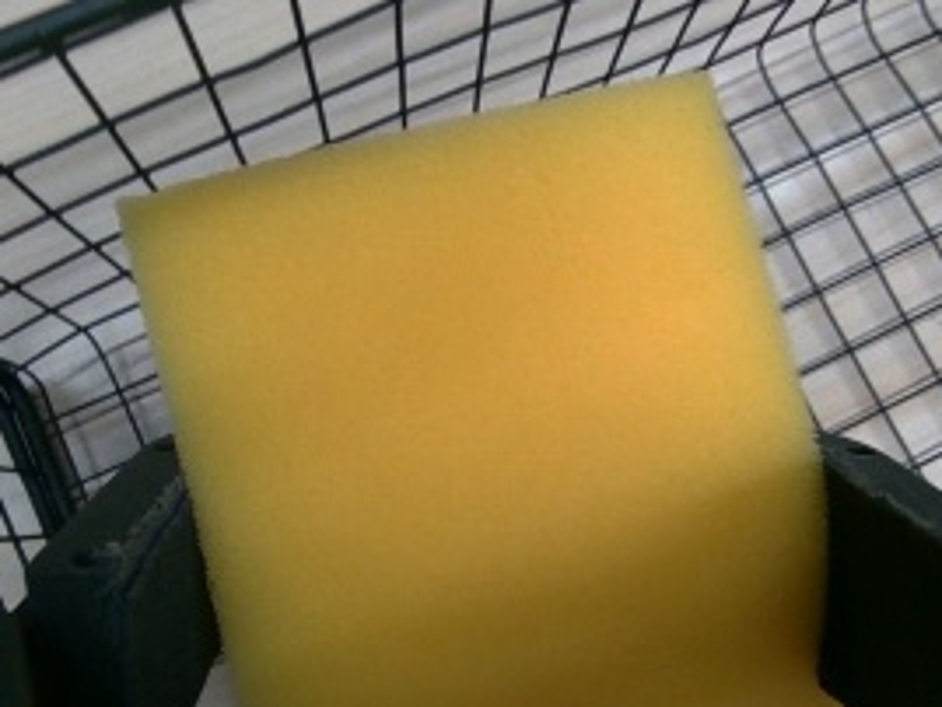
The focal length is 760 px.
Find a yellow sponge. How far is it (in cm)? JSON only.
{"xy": [492, 428], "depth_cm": 7.8}
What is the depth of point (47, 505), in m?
0.136
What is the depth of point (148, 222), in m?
0.077
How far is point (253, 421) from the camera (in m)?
0.077
